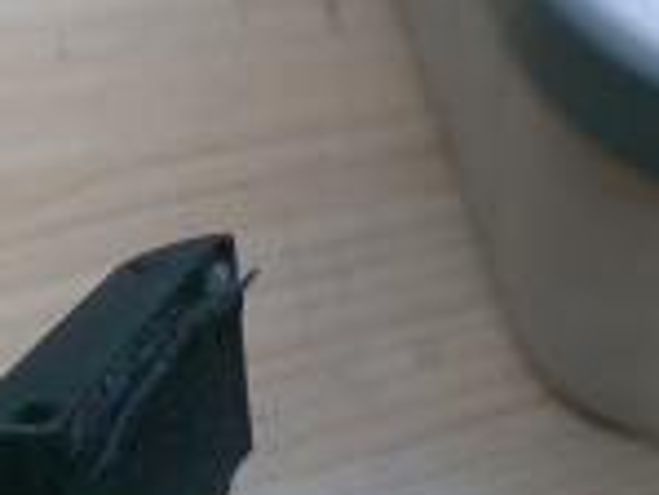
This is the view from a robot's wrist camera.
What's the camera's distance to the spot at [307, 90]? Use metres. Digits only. 0.225
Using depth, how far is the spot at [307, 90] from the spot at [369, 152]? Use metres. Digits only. 0.024
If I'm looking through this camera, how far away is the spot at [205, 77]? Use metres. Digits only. 0.228
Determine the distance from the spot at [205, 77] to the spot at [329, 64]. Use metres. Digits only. 0.029
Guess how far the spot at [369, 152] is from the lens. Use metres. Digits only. 0.212
